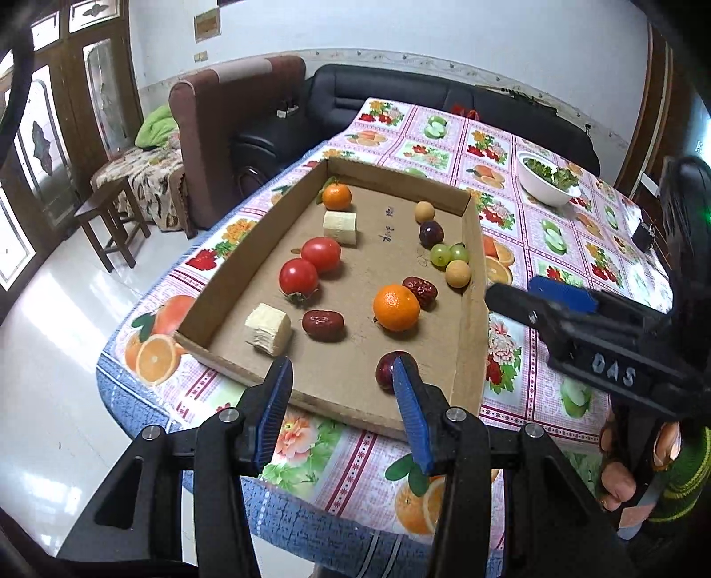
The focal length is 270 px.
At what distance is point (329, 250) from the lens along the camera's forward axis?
23.2cm

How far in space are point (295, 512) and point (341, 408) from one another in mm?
77

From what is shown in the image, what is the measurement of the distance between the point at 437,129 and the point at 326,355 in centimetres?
54.1

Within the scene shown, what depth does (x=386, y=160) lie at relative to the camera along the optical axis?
42.2 cm

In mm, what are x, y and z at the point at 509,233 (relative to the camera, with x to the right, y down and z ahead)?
(232, -80, 323)

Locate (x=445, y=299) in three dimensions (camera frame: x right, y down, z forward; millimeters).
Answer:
(94, 7, 239)

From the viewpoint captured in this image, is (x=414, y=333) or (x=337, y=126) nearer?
(x=414, y=333)

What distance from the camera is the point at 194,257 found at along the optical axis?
0.261m

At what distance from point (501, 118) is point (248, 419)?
65.39 inches

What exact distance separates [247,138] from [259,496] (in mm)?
1424

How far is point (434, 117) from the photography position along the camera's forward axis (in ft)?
1.652

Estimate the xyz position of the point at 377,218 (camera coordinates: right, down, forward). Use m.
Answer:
(0.042, -0.085, 0.310)

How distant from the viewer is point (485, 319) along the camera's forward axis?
0.610ft

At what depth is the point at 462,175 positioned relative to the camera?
416 millimetres

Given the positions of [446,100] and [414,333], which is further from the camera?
[446,100]

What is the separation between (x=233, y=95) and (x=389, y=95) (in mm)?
837

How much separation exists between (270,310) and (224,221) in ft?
0.591

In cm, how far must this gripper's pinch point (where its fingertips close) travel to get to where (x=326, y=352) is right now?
7.0

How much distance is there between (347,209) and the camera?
31.9 cm

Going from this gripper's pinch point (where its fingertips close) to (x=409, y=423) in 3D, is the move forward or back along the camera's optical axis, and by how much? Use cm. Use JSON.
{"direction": "back", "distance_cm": 4.6}

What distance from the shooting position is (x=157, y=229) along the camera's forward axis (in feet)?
5.053

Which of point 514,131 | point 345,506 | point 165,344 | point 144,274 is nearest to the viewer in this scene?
point 345,506

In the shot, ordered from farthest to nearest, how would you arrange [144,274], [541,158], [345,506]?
[144,274], [541,158], [345,506]

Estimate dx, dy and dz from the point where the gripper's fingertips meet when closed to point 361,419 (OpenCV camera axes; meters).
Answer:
(0.011, 0.035, 0.008)

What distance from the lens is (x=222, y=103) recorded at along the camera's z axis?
3.238 ft

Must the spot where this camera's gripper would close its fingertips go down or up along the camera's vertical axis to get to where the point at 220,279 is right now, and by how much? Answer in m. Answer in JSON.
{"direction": "up", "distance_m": 0.044}

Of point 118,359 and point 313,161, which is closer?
point 118,359
